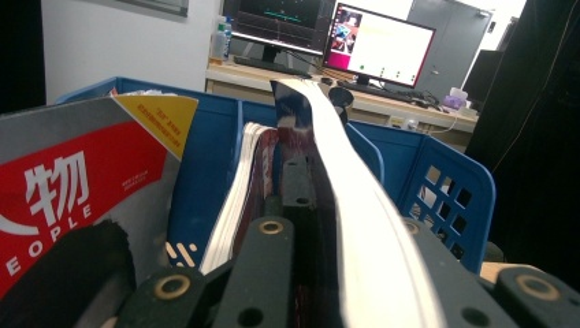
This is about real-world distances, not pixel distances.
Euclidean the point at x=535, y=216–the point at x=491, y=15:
465.9 cm.
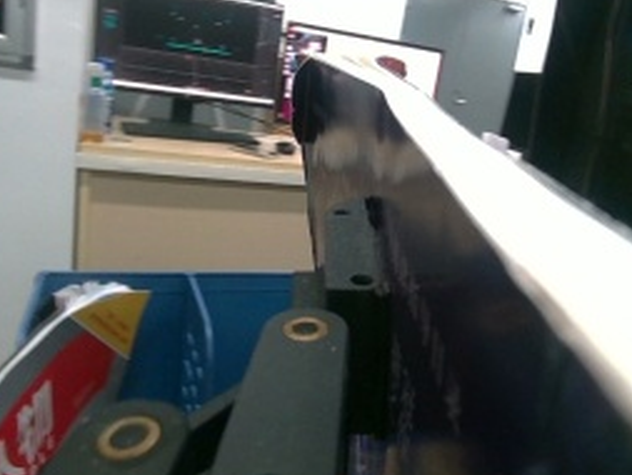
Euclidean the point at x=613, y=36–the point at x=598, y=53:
5.8 cm.
